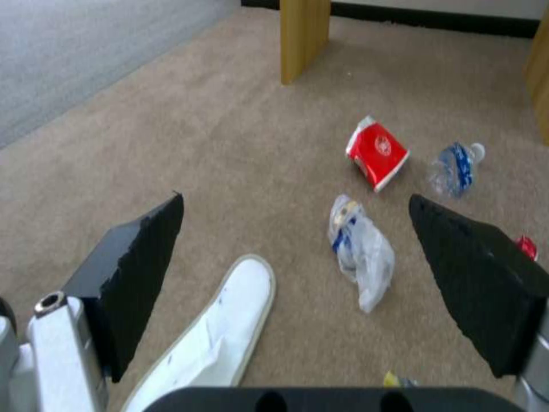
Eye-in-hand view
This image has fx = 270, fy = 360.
<question>Would the small bottle go between two walls 4cm apart? (yes/no)</question>
<answer>No</answer>
<question>Report the depth value at the small bottle. Reply in plain English.</question>
<answer>The small bottle has a depth from the camera of 50.9cm.</answer>
<question>Camera-to-red cup range? Reply in plain English.</question>
<answer>The camera is separated from the red cup by 55.3cm.</answer>
